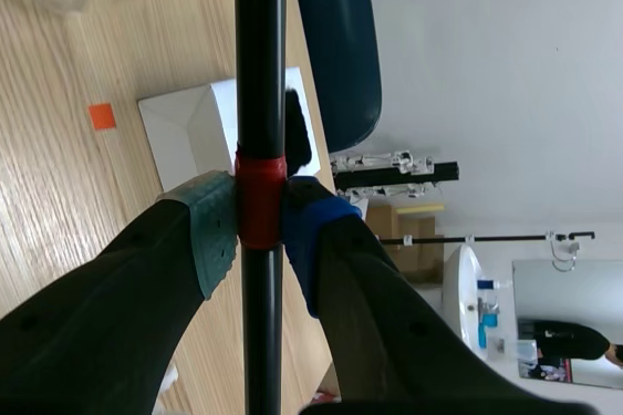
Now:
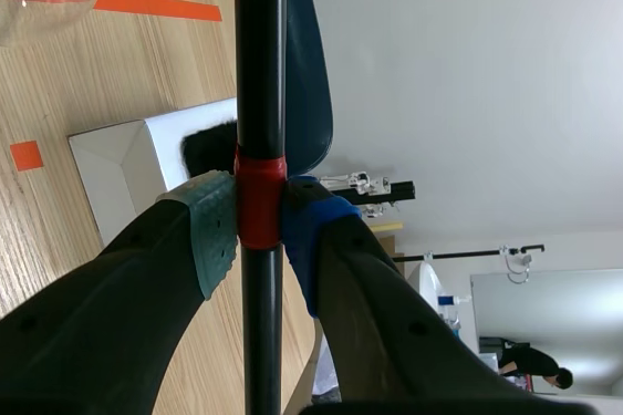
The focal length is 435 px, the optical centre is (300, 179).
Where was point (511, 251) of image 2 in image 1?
[558, 237]
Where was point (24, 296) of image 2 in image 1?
[100, 245]
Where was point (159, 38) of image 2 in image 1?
[219, 8]
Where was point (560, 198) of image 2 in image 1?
[615, 184]
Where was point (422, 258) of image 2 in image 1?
[463, 240]
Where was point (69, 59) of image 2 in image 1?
[138, 26]
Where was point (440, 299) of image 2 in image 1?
[480, 283]
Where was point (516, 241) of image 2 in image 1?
[564, 227]
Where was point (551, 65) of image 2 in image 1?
[615, 42]
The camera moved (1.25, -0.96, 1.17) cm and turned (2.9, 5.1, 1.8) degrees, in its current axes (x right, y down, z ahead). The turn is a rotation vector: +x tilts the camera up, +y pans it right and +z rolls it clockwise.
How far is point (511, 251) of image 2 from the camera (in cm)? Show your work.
In image 1: (558, 237)
Lens distortion: small
Without the rotation = (558, 237) rotated by (-2.9, -5.1, -1.8) degrees = (512, 249)
Disparity in y = 249 - 251 = -2 px, too small to triangulate
Estimated depth: about 179.4 cm
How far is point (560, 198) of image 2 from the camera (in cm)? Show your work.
In image 1: (615, 184)
Lens distortion: too large to triangulate
Estimated depth: about 199.3 cm
